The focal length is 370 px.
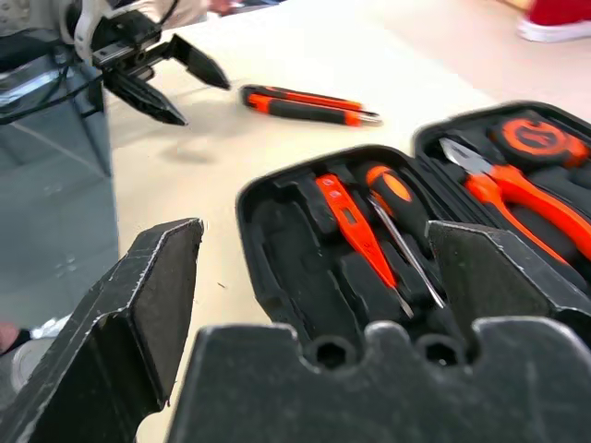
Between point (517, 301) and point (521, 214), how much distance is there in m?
0.22

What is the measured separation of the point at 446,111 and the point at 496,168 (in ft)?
0.41

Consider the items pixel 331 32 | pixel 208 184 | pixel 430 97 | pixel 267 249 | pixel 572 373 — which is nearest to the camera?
pixel 572 373

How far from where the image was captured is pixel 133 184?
13.25 inches

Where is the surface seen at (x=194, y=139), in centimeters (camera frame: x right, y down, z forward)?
(-9.8, -8.2, 37.4)

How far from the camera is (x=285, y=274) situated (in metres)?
0.24

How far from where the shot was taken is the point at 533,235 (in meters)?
0.23

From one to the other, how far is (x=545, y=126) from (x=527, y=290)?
0.978ft

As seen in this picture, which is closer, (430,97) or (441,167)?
(441,167)

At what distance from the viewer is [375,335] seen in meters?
0.05

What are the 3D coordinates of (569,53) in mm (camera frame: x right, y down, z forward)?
(335, -200, 436)

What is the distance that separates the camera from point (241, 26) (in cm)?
59.1

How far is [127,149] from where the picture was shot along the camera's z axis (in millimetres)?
369

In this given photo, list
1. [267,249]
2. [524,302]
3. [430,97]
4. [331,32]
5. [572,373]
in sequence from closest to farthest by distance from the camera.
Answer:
[572,373]
[524,302]
[267,249]
[430,97]
[331,32]

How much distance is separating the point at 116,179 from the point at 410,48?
0.40m

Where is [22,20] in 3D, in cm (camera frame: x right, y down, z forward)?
(-23.6, -17.6, 32.0)

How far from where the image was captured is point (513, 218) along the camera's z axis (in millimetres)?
239

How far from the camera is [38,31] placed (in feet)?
1.10

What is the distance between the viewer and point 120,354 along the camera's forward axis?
0.06 m

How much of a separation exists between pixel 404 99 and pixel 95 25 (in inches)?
12.07

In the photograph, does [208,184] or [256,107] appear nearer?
[208,184]
